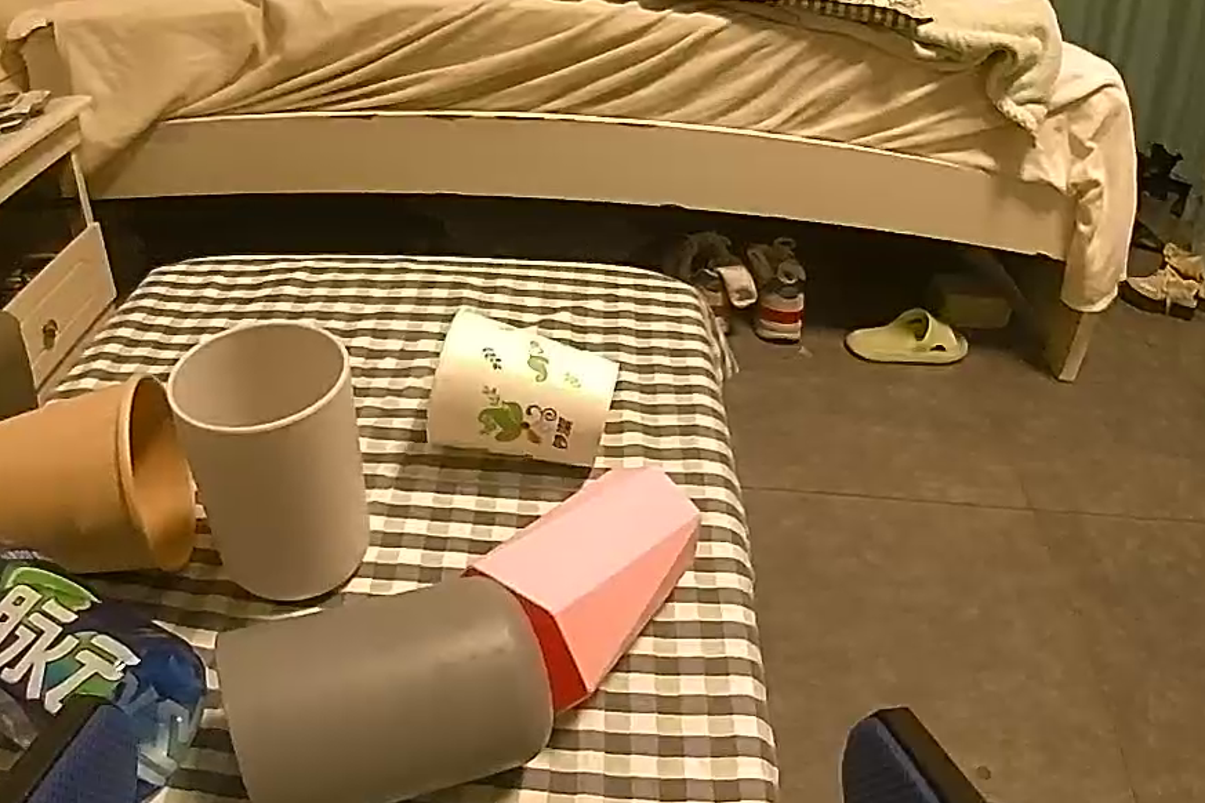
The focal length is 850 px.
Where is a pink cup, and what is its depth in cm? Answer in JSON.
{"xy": [606, 581], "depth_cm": 29.6}
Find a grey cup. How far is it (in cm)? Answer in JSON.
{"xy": [385, 708], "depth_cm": 25.3}
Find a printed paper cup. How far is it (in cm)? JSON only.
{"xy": [523, 391], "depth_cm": 38.7}
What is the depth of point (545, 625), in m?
0.28
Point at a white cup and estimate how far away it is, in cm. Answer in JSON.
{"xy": [273, 480], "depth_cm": 30.6}
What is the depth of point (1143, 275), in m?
1.66
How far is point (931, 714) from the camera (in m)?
0.86
